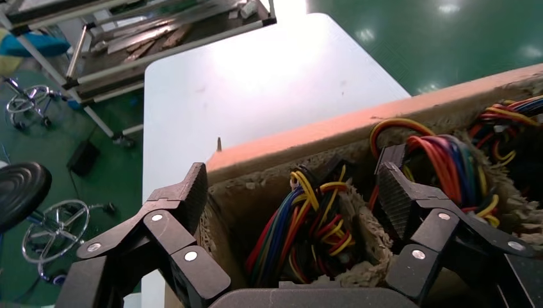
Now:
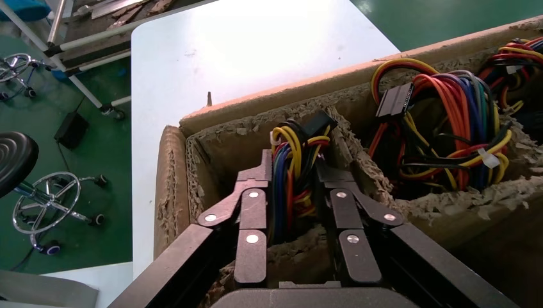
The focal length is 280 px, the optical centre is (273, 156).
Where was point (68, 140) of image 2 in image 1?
[80, 168]
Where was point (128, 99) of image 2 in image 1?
[139, 127]
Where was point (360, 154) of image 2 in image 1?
[362, 209]
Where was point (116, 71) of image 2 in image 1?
[128, 100]
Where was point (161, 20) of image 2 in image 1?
[174, 57]
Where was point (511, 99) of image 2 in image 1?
[504, 149]
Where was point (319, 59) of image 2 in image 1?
[323, 95]
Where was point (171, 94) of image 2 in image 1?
[182, 129]
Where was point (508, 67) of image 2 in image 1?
[495, 127]
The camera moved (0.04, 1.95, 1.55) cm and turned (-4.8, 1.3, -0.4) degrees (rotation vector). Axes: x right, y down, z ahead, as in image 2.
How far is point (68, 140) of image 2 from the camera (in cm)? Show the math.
Match in image 1: (80, 168)
Lens distortion: small
Corrected for the turn = (80, 168) rotated by (4.8, -1.3, 0.4) degrees = (70, 143)
Shift in y = 143 - 140 = 3 px, too small to triangulate
Estimated depth ≈ 156.8 cm
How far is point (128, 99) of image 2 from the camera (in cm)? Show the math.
Match in image 1: (139, 127)
Lens distortion: small
Corrected for the turn = (139, 127) rotated by (4.8, -1.3, 0.4) degrees = (130, 102)
Shift in y = 102 - 99 = 3 px, too small to triangulate
Estimated depth ≈ 156.5 cm
